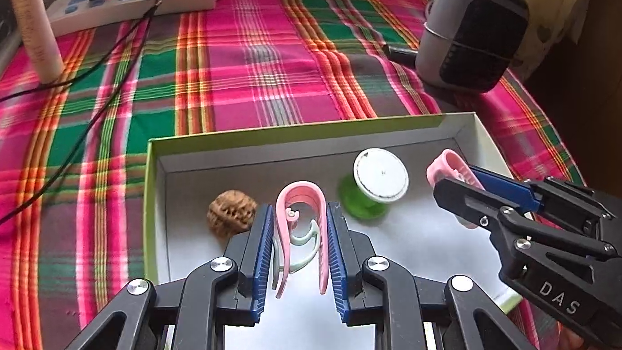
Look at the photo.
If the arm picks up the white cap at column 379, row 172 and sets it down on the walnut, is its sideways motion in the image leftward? yes
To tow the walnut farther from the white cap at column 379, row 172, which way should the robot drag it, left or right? left
